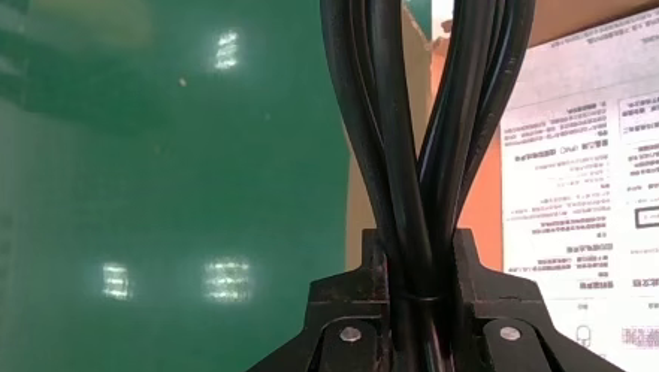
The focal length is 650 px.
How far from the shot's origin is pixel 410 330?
14.7 cm

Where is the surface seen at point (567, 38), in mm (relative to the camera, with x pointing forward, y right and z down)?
(326, 120, -75)

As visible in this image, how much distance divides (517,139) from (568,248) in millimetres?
64

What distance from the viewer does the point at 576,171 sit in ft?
1.02

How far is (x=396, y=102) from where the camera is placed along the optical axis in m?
0.14

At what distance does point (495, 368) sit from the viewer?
105 mm

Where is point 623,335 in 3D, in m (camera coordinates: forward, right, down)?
(0.281, 0.134, 0.068)

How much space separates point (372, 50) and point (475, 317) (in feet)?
0.20

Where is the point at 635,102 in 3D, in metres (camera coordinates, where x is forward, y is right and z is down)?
(0.296, 0.143, -0.039)

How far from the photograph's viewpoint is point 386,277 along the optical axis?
143 millimetres

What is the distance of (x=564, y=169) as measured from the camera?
315 mm

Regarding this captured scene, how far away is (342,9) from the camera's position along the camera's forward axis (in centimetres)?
14.1

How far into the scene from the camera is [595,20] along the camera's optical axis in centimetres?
31.5

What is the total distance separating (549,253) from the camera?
0.31 metres
